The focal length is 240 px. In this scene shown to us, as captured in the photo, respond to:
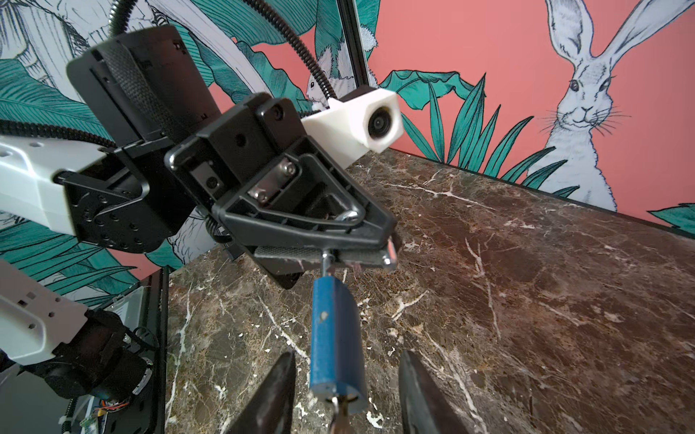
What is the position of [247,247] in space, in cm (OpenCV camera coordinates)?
(-5.3, 1.1, 13.4)

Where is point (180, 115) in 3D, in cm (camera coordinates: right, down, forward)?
(-10.8, -6.8, 16.0)

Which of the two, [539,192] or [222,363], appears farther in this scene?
[539,192]

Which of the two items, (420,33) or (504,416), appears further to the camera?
(420,33)

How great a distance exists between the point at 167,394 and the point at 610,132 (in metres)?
0.785

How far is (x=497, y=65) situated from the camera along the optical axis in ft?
1.474

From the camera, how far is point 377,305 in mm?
388

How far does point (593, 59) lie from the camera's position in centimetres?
34.9

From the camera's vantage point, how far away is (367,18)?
63.8cm

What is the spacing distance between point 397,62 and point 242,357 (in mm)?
707

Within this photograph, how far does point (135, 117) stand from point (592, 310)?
1.593ft

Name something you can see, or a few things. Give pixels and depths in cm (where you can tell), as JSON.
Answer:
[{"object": "key", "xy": [338, 411]}, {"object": "held blue padlock", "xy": [335, 330], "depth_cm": 8.0}]

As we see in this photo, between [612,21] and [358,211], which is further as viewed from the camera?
[612,21]

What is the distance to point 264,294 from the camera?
18.81 inches

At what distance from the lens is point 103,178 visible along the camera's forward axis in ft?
0.609

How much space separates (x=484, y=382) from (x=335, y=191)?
29.1 centimetres

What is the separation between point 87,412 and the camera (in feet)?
1.265

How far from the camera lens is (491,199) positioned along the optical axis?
48.2 centimetres
